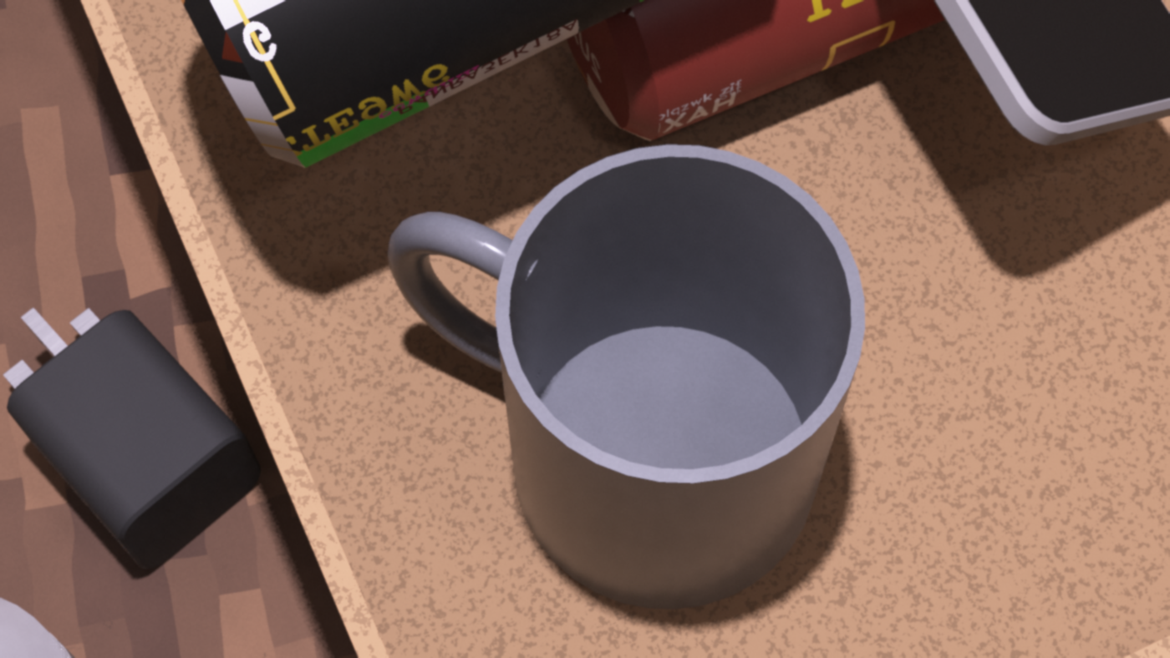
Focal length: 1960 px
Query: Length of the straight line joining the mug at (658, 363) and the plug at (131, 433), in cm? Reply in plain English.
Result: The distance separating the mug at (658, 363) and the plug at (131, 433) is roughly 13.8 centimeters.
Query: I need the actual distance from the spot at (455, 100) to the spot at (866, 106), not the on-screen one. Use cm. Reply in plain English.
Result: Straight-line distance, the spot at (455, 100) to the spot at (866, 106): 11.7 centimeters.
Query: If I'm looking through this camera, how far away is the spot at (1165, 60), in cm? Reply in plain English.
Result: From where the picture was taken, the spot at (1165, 60) is about 48.6 centimeters away.
Query: Based on this photo, what's the distance between the spot at (954, 346) and the spot at (1005, 444), in cm? Reply in plain English.
Result: Taking depth into account, the spot at (954, 346) and the spot at (1005, 444) are 3.0 centimeters apart.
Query: How far is the spot at (866, 106) from me, looking through this camera, in cm? Reply in plain English.
Result: Measured from the camera, the spot at (866, 106) is 55.8 centimeters away.
